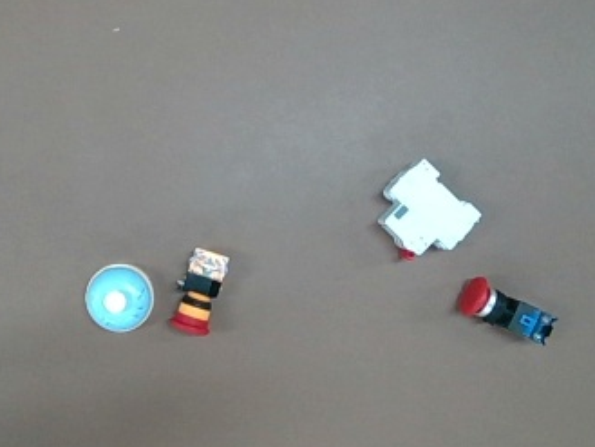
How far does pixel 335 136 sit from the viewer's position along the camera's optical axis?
2.196 ft

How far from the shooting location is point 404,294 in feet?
2.223

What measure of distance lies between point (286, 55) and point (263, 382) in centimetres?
31.1

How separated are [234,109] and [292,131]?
0.058 m

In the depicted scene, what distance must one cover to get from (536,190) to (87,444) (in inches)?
19.27

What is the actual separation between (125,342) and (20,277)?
0.389 feet

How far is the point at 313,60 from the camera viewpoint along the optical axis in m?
0.666

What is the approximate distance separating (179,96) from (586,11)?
15.35 inches

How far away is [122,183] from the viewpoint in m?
0.652

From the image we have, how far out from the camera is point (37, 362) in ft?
2.126

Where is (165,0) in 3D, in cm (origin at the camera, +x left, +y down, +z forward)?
(12.6, -21.1, 65.3)

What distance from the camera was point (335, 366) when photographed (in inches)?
26.51

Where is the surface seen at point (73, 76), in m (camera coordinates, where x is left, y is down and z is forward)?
(0.214, -0.140, 0.646)

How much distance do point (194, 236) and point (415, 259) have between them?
21.0cm

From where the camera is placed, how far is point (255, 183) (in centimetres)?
66.4

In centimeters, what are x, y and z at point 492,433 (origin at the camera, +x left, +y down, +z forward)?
(-18.3, 19.9, 68.7)

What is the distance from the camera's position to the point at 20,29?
0.641 metres

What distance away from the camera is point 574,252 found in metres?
0.690
